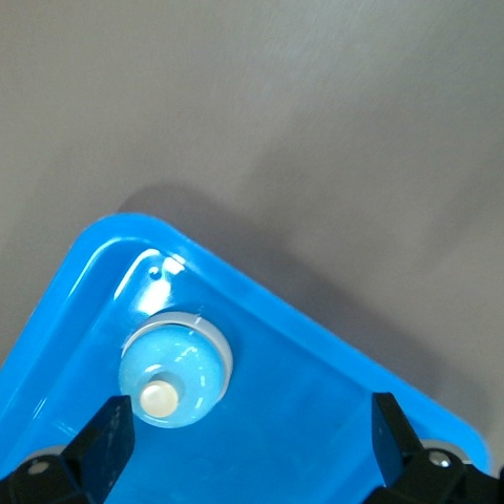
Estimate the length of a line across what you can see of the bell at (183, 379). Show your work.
Physical size ≈ 6.0 cm
Edge pixels: (135, 331), (212, 407)
Apparent size = √((212 - 135)² + (407 - 331)²) = 108 px
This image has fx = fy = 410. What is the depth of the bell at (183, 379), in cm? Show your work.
Depth = focal length · physical size / apparent size = 410 · 6.0 / 108 = 22.8 cm
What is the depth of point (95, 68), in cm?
21.2
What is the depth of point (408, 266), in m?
0.232
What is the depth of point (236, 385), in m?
0.251
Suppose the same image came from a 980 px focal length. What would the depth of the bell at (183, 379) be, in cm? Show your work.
Depth = focal length · physical size / apparent size = 980 · 6.0 / 108 = 54.4 cm
